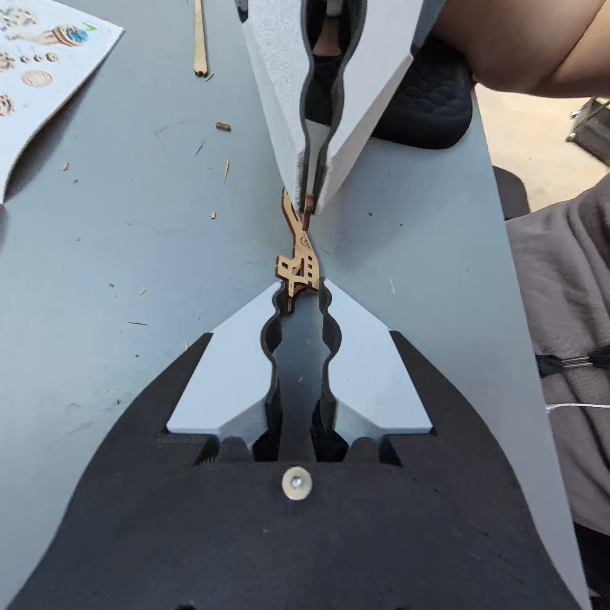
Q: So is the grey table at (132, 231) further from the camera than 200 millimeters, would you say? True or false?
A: False
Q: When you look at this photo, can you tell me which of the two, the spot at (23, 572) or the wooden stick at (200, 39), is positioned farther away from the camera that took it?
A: The wooden stick at (200, 39)
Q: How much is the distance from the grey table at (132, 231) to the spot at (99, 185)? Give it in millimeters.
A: Around 34 millimeters
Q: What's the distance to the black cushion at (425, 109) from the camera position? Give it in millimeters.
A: Around 197 millimeters
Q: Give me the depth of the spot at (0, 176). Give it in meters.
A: Around 0.133 meters
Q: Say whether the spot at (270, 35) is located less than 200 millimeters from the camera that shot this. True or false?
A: True
